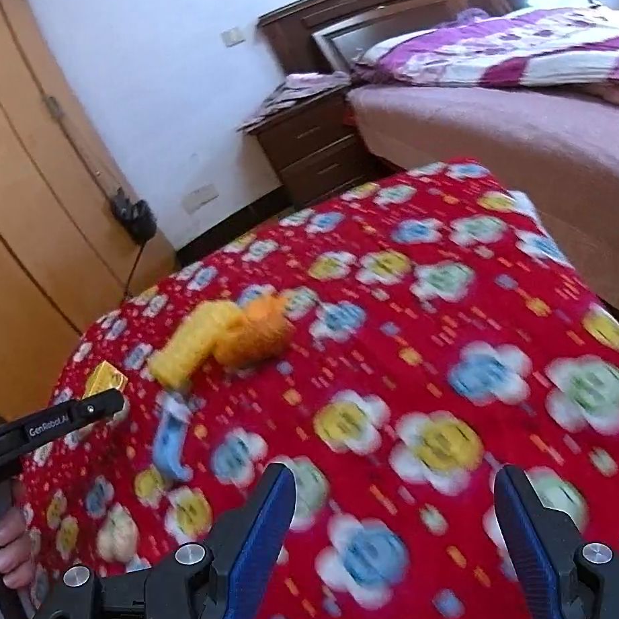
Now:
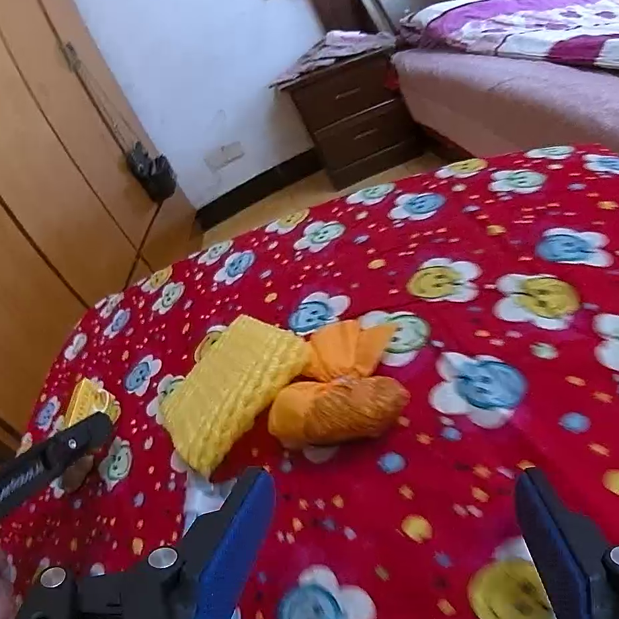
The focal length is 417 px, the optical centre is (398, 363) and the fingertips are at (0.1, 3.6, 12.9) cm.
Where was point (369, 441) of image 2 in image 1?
[273, 358]
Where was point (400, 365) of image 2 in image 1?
[295, 315]
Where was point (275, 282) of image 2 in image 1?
[229, 284]
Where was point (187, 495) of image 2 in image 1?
[163, 412]
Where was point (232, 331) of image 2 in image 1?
[198, 311]
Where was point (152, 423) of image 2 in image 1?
[144, 381]
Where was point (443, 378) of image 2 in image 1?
[317, 318]
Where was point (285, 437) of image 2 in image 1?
[225, 361]
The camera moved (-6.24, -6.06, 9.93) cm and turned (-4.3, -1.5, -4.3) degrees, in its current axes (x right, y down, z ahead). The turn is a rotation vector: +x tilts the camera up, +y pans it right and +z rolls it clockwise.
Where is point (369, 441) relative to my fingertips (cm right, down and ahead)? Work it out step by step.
Match in image 1: (273, 358)
Lens distortion: small
With the camera's turn undone = (273, 358) rotated by (4.3, 1.5, 4.3) degrees = (286, 318)
Disparity in y = 318 - 441 = -123 px
Pixels from centre = 318 - 363 = -45 px
Depth = (focal length * move down - pixels from centre * move ahead) / disparity = (417 * (-6.06) - (-45) * 9.93) / (-123) = (-2527.02 - (-446.85)) / (-123) = -2080.17 / (-123) = 16.9 cm
Right of the camera = (x - centre x) * depth / focal length = (369 - 398) * 16.9 / 417 = -1.2 cm
Down from the camera = (y - centre y) * depth / focal length = (441 - 363) * 16.9 / 417 = 3.2 cm
Offset = (right, down, depth) - fingertips = (-1.2, 3.2, 16.9) - (0.1, 3.6, 12.9) = (-1.3, -0.4, 4.0) cm
If I closed now, would that point be between the fingertips? no
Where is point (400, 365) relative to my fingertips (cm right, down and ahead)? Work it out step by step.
Match in image 1: (295, 315)
Lens distortion: small
With the camera's turn undone = (295, 315) rotated by (4.3, 1.5, 4.3) degrees = (310, 276)
Disparity in x = 310 - 400 = -90 px
Pixels from centre = 310 - 398 = -88 px
Depth = (focal length * move right - pixels from centre * move ahead) / disparity = (417 * (-6.24) - (-88) * 9.93) / (-90) = (-2602.08 - (-873.84)) / (-90) = -1728.24 / (-90) = 19.2 cm
Right of the camera = (x - centre x) * depth / focal length = (400 - 398) * 19.2 / 417 = 0.1 cm
Down from the camera = (y - centre y) * depth / focal length = (365 - 363) * 19.2 / 417 = 0.1 cm
Offset = (right, down, depth) - fingertips = (0.1, 0.1, 19.2) - (0.1, 3.6, 12.9) = (0.0, -3.5, 6.3) cm
If I closed now, would that point be between the fingertips? no
